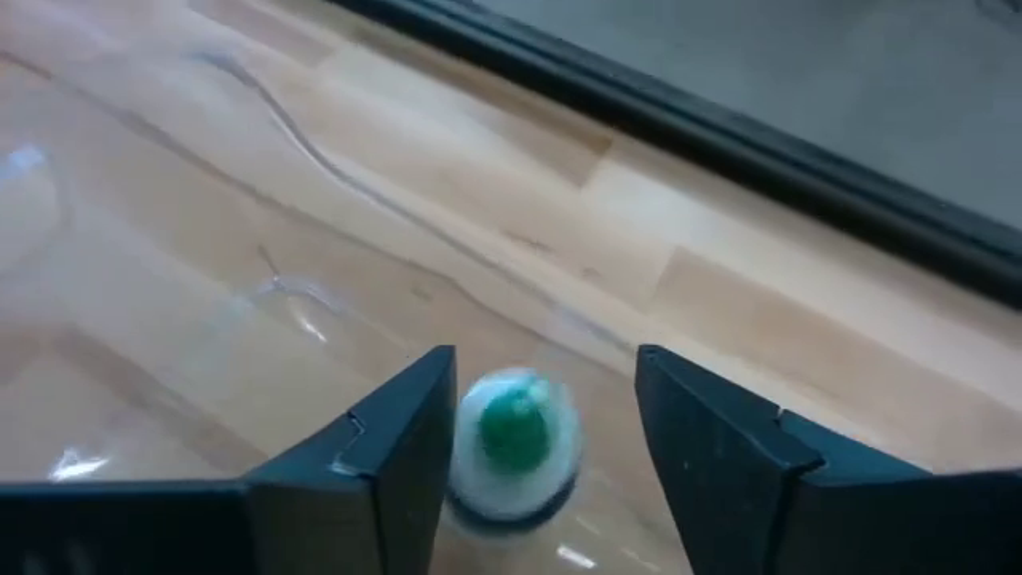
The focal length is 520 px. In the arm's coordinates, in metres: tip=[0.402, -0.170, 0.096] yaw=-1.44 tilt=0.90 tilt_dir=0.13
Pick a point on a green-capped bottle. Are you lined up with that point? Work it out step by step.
Green-capped bottle: pixel (514, 435)
Spot straight below the gripper: (534, 474)
Gap right in the image ≈ -0.010 m
Gap up in the image ≈ -0.013 m, ignoring height (the point only appears above the landing spot because of the viewpoint)
Image right, in the arm's axes = (cos(yaw), sin(yaw)) = (cos(-1.44), sin(-1.44)) = (0.130, -0.991)
Image up, in the arm's axes = (-sin(yaw), cos(yaw)) = (0.991, 0.130)
Move = gap right * image right + gap up * image up = -0.010 * (0.130, -0.991) + (-0.013) * (0.991, 0.130) = (-0.014, 0.008) m
Goal = tip + move = (0.402, -0.170) + (-0.014, 0.008) = (0.388, -0.162) m
Length of the move = sqrt((-0.014)^2 + 0.008^2) = 0.016 m
Lined up (within 0.02 m)? 0.016 < 0.02, so yes
